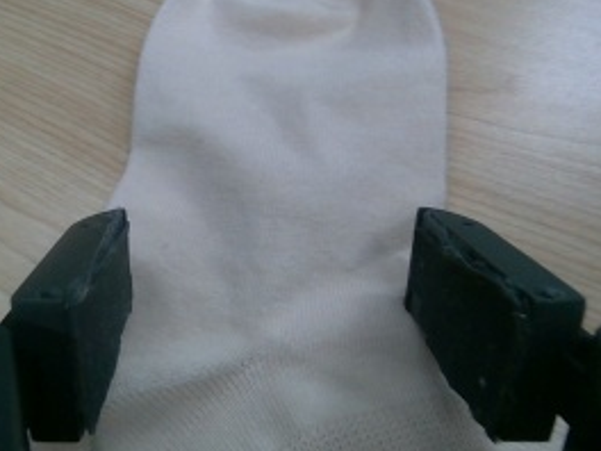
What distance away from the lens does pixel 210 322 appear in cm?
9.0

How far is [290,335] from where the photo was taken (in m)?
0.09

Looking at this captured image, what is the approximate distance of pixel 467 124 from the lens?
0.14 m

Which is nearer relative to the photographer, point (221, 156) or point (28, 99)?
point (221, 156)

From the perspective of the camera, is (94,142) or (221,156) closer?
(221,156)

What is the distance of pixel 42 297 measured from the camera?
0.06 metres

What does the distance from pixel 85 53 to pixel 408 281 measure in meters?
0.12

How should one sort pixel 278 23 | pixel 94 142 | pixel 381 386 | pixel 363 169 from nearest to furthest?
pixel 381 386 < pixel 363 169 < pixel 94 142 < pixel 278 23

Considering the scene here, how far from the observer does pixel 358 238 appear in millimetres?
101

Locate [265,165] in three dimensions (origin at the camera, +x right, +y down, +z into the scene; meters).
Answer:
(-0.008, -0.013, 0.105)

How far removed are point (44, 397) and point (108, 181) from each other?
69 millimetres

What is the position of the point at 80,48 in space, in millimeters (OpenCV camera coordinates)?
(-68, -55, 145)

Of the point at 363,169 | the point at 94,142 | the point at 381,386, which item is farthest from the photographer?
the point at 94,142

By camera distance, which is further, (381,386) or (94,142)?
(94,142)

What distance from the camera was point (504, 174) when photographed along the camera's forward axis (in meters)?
0.13

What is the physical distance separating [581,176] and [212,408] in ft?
0.34

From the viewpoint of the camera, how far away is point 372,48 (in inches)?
5.34

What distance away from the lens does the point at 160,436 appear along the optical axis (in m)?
0.08

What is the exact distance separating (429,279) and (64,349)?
60 millimetres

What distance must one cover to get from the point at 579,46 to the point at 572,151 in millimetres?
40

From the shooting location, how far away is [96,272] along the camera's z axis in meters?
0.07

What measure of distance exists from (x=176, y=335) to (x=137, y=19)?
11.2 cm

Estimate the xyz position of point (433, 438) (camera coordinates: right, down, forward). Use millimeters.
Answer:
(21, 34, 84)
